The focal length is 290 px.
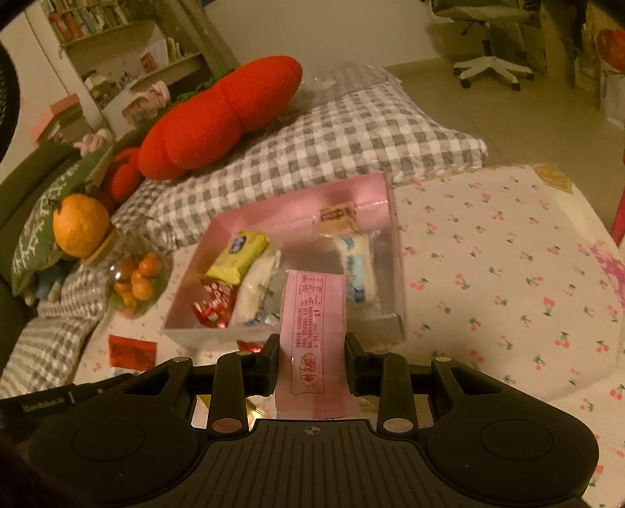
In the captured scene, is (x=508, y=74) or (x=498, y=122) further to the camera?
(x=508, y=74)

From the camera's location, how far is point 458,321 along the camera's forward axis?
22.5 cm

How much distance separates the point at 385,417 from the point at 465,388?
0.030 meters

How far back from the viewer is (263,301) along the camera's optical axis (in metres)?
0.311

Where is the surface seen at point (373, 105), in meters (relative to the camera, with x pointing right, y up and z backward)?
(0.097, 0.267, -0.414)

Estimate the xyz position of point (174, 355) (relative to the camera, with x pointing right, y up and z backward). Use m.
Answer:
(-0.175, -0.108, -0.327)

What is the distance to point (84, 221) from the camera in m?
0.316

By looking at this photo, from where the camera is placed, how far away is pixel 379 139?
0.365 meters

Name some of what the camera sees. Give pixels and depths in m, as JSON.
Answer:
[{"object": "yellow packet", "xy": [238, 257], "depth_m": 0.353}, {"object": "pink open box", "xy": [296, 203], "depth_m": 0.380}, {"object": "flat pink snack packet", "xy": [312, 332], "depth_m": 0.135}, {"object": "red packet", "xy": [130, 351], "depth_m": 0.217}]

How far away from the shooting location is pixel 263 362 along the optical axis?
0.325 feet

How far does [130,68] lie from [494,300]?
91.09 inches

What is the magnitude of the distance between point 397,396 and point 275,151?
42.0cm

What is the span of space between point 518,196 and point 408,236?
0.505ft

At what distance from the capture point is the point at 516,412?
0.170 feet

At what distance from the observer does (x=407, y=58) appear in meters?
1.632

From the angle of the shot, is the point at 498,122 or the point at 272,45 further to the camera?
the point at 272,45

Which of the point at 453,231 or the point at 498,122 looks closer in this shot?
the point at 453,231

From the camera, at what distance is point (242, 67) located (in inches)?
16.61
